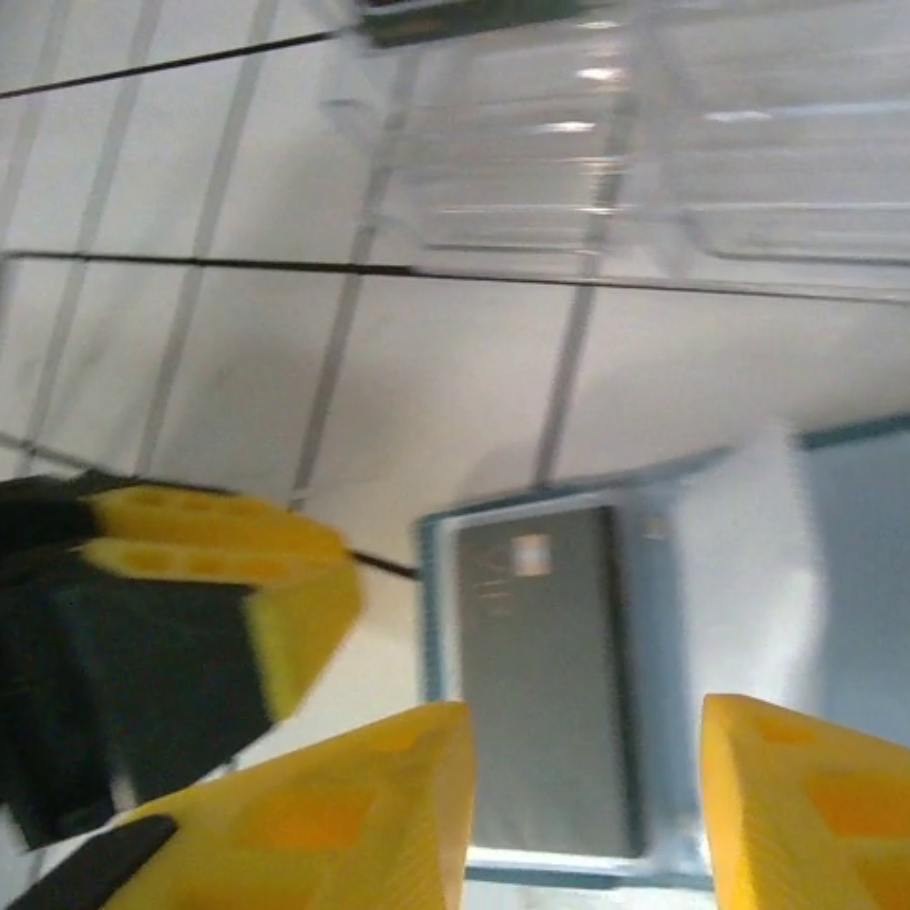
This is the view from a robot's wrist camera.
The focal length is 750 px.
The thin grey VIP credit card at (539, 579) sideways from the fingers: how far? Answer in inches.
0.4 to the left
Estimate how much forward motion is left before the fingertips draw level with the thin grey VIP credit card at (539, 579). Answer in inches. Just the number.
4.0
